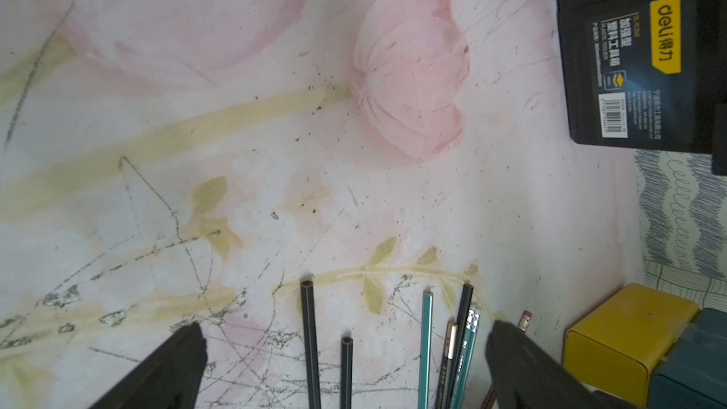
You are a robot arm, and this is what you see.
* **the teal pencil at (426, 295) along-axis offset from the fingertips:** 4.0 in
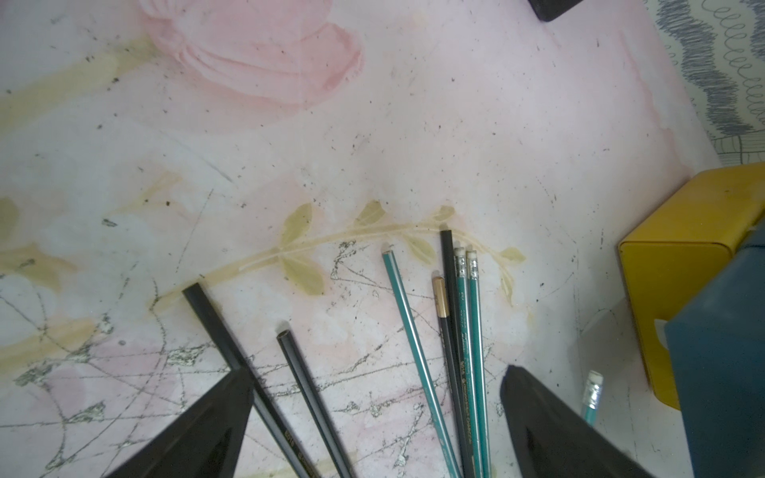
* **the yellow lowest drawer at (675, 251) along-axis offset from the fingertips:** 5.5 in
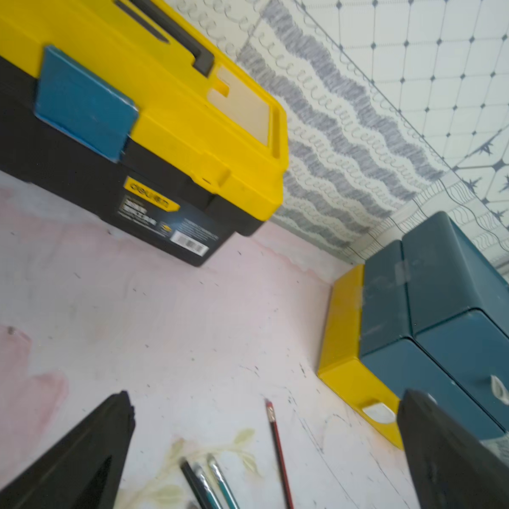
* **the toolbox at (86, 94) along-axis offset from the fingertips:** 6.9 in
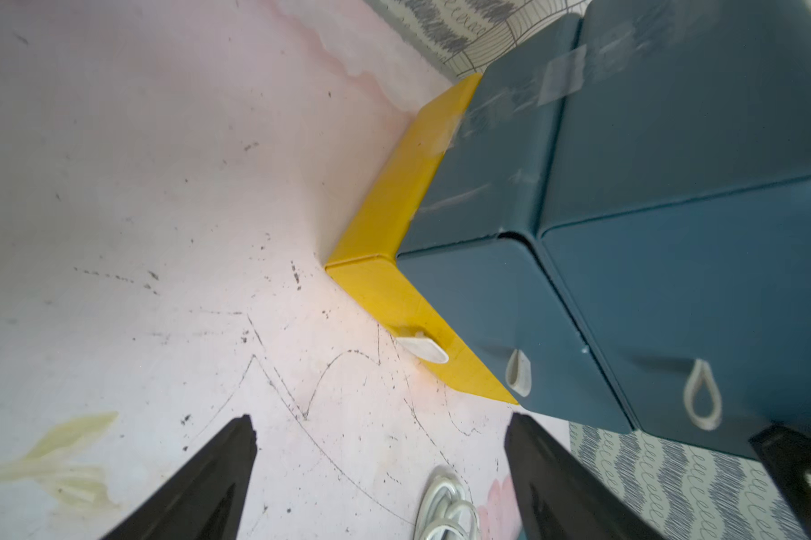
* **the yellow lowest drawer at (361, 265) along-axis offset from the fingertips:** 4.2 in
